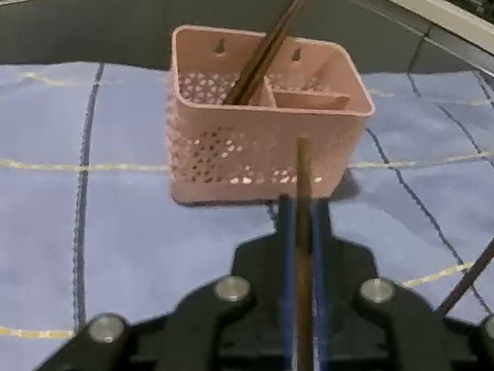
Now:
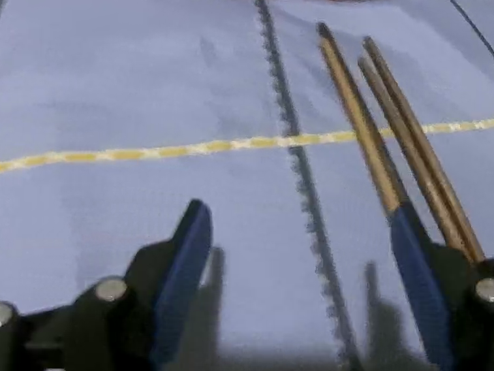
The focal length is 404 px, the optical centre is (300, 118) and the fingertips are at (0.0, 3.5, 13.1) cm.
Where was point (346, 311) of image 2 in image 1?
out of view
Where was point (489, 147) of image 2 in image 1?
[432, 293]
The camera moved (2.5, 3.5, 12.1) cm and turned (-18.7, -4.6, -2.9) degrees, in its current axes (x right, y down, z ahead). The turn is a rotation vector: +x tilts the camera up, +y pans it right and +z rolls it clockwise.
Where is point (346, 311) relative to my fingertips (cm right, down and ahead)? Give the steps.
In image 1: out of view, so can't triangulate
Depth by eye ≈ 14.9 cm
Right of the camera ≈ 1.9 cm
Down from the camera ≈ 7.8 cm
Offset = (right, down, depth) - fingertips = (1.9, 7.8, 14.9) - (0.0, 3.5, 13.1) = (1.9, 4.3, 1.8) cm
Between the fingers? no
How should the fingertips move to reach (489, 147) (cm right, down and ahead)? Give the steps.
In image 1: (432, 293)
Lens distortion: large, but it mostly cancels out here
With the camera's turn undone = (432, 293) rotated by (18.7, 4.6, 2.9) degrees = (451, 161)
Parallax in x = 451 - 489 = -38 px
Pixels from centre = 451 - 300 = 151 px
Depth = (focal length · move right - pixels from centre · move ahead) / parallax = (404 · 2.5 - 151 · 12.1) / (-38) = (1010 - 1827.1) / (-38) = -817.1 / (-38) = 21.5 cm
Right of the camera ≈ 10.8 cm
Down from the camera ≈ 1.7 cm
Offset = (right, down, depth) - fingertips = (10.8, 1.7, 21.5) - (0.0, 3.5, 13.1) = (10.8, -1.8, 8.4) cm
Between the fingers? no
